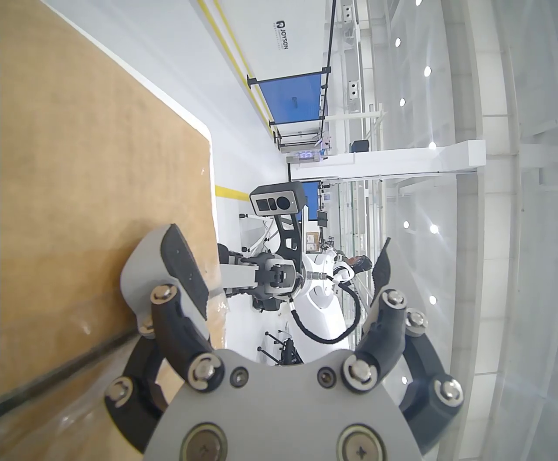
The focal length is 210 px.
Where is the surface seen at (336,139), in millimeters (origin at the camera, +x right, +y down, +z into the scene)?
(1446, -2498, 5701)

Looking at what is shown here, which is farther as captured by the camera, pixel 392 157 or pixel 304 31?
pixel 392 157

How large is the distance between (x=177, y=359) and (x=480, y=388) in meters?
6.658

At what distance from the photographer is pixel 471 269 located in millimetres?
4349

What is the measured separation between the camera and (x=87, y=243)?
0.077m

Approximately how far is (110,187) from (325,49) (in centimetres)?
300.6

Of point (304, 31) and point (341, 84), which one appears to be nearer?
point (304, 31)

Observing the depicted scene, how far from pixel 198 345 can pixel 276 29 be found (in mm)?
2828

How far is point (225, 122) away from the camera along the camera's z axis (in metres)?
2.096

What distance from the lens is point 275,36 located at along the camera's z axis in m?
2.084

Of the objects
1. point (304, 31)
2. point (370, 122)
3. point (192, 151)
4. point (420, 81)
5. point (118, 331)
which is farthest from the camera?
point (370, 122)

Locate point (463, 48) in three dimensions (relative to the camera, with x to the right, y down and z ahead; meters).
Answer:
(3.794, -3.848, 3.892)

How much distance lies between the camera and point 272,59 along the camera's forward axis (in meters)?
2.411

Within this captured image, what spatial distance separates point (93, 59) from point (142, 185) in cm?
5.3

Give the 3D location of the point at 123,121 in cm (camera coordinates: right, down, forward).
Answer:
(-7.3, -5.0, 9.1)

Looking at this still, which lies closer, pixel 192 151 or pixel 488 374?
pixel 192 151

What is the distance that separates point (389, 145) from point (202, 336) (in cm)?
669.8

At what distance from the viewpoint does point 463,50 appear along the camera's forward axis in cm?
392.0

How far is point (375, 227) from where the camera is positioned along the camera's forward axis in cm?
637.6

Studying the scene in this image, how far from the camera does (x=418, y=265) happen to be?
5.553 m

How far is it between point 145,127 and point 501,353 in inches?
253.96

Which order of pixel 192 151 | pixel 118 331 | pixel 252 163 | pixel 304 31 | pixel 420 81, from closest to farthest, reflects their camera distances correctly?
1. pixel 118 331
2. pixel 192 151
3. pixel 304 31
4. pixel 252 163
5. pixel 420 81

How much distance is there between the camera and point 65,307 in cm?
6.8
